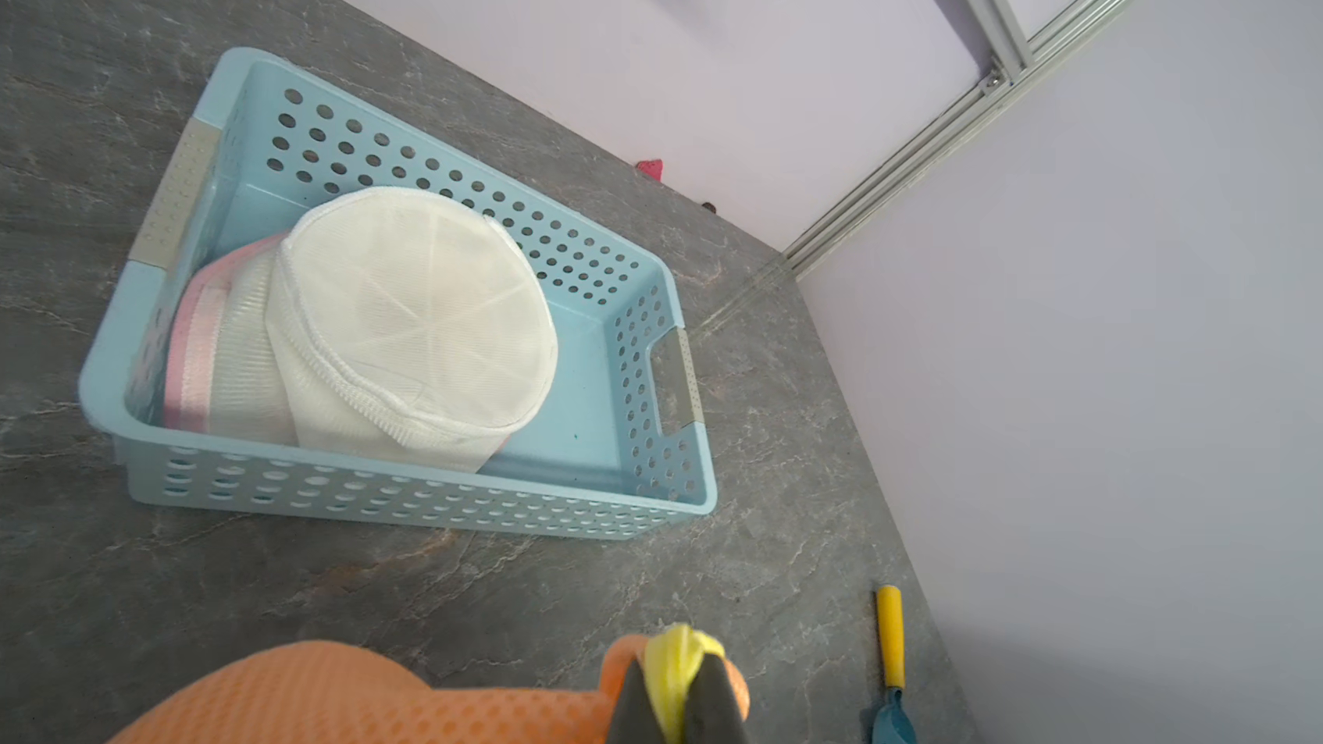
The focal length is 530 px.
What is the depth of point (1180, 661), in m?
0.52
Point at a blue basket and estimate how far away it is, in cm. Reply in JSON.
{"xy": [605, 468], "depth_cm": 40.5}
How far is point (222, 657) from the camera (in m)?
0.22
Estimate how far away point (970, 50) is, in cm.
67.5
